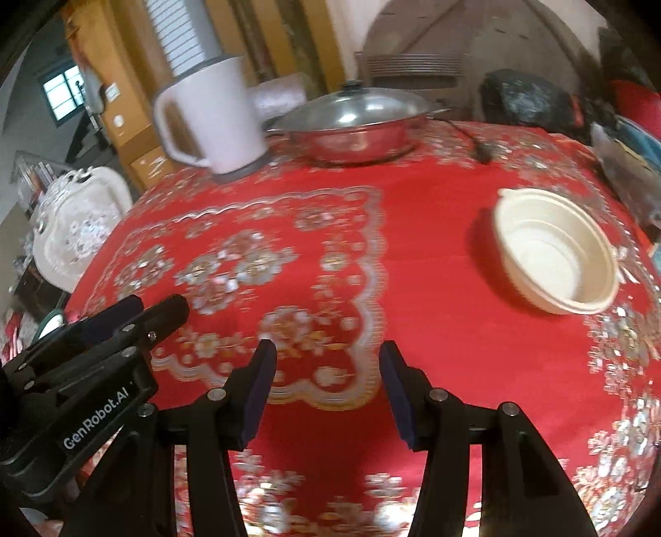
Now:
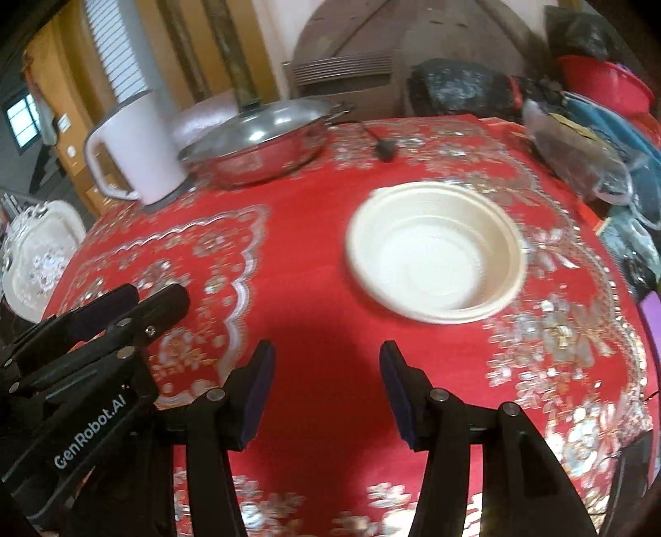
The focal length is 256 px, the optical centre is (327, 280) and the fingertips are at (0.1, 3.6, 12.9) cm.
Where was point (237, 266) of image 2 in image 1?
[358, 244]
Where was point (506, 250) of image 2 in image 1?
[603, 260]
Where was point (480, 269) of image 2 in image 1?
[578, 274]
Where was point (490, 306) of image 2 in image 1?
[599, 303]
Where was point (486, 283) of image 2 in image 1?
[583, 286]
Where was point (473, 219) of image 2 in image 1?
[573, 229]
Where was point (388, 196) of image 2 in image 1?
[514, 198]
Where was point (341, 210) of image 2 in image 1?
[456, 203]
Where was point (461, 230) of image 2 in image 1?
[561, 237]
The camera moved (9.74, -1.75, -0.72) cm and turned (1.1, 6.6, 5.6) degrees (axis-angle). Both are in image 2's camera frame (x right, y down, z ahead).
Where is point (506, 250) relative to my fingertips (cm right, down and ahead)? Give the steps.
Match in image 1: (603, 260)
Lens distortion: too large to triangulate
Depth by eye: about 17.0 cm
Right of the camera: about 14.6 cm
Down from the camera: about -2.5 cm
From the fingertips = (right, down, depth) - fingertips = (14.6, -2.5, 17.0) - (0.1, 3.6, 12.9) = (14.5, -6.1, 4.1) cm
Between the fingers? no
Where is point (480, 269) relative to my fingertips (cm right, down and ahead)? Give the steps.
Match in image 1: (578, 274)
Lens distortion: too large to triangulate
Depth by eye: about 20.5 cm
Right of the camera: about 14.1 cm
Down from the camera: about -1.0 cm
From the fingertips = (right, down, depth) - fingertips = (14.1, -1.0, 20.5) - (0.1, 3.6, 12.9) = (14.0, -4.6, 7.6) cm
Between the fingers? no
